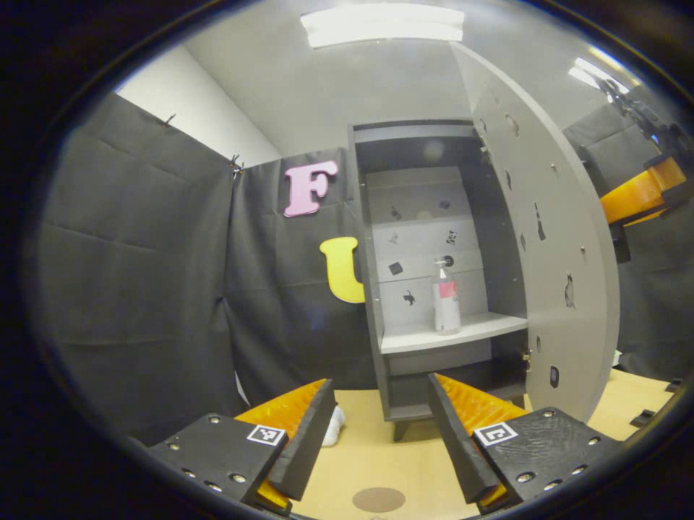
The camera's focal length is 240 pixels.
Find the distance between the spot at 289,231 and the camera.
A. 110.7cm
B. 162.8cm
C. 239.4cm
A
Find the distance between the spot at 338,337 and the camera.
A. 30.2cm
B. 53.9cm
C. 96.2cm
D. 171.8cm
C
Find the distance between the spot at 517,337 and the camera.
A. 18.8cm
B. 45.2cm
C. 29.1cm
B
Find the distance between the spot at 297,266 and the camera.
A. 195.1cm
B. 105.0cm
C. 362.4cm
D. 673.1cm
B
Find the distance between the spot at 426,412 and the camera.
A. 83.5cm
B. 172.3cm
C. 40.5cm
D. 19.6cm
C
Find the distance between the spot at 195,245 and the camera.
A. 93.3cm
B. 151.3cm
A
